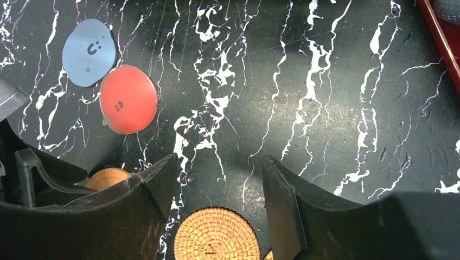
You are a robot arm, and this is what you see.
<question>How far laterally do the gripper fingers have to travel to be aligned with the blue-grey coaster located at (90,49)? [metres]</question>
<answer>It's 0.176 metres to the left.</answer>
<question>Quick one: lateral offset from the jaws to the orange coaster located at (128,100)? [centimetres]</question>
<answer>Roughly 11.9 centimetres to the left for the orange coaster located at (128,100).</answer>
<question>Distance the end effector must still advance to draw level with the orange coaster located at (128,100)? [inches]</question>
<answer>Around 5.5 inches forward.</answer>
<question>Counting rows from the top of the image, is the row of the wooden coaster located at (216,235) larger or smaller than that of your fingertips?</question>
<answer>The row number is larger for the wooden coaster located at (216,235).</answer>
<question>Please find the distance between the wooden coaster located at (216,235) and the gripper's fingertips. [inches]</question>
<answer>About 5.9 inches straight-line.</answer>
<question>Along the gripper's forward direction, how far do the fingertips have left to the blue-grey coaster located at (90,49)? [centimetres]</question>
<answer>Roughly 20.4 centimetres ahead of the tips.</answer>
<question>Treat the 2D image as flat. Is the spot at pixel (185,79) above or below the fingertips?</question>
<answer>The spot at pixel (185,79) appears above the fingertips in the 2D image.</answer>
